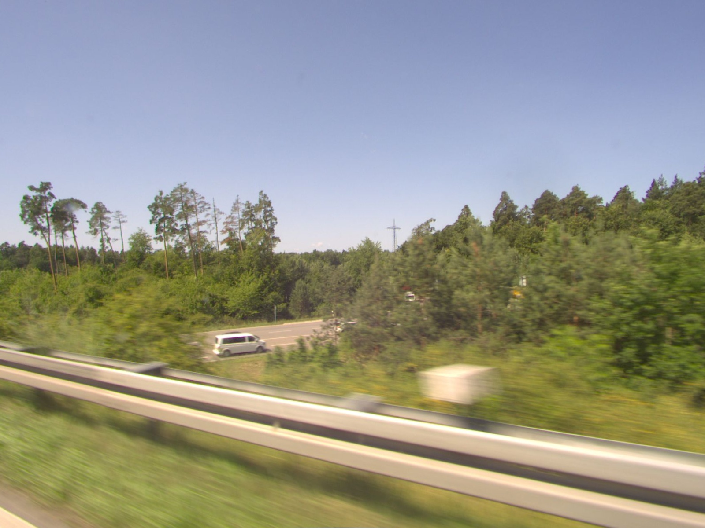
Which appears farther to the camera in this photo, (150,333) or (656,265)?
(656,265)

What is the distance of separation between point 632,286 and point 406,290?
34.4 feet

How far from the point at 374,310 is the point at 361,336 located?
348 centimetres

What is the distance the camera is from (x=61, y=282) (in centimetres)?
7282

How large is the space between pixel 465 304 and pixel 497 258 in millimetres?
3068

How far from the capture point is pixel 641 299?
680 inches

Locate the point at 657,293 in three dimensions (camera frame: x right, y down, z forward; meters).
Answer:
(11.80, 1.11, 17.12)

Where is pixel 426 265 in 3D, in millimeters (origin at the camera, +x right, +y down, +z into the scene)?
(3759, 99, 22160)

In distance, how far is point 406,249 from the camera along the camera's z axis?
2340 centimetres

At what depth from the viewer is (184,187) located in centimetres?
7624

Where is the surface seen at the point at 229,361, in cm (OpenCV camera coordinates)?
(-1160, 881, 4027)

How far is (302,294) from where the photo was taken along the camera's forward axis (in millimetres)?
76440

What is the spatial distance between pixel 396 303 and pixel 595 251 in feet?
32.5

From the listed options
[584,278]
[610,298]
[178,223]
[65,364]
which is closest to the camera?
[65,364]

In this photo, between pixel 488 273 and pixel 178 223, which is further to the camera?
pixel 178 223

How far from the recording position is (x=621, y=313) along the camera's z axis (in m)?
18.0

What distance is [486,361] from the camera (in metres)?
22.3

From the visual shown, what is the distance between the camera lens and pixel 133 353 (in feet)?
28.6

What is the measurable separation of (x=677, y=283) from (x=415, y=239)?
11.4 m

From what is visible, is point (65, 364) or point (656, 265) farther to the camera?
point (656, 265)

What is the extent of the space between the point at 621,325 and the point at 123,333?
18.6 m

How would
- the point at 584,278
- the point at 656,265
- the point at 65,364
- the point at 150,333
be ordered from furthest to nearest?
the point at 584,278 → the point at 656,265 → the point at 150,333 → the point at 65,364

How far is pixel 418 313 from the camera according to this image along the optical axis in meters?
22.5
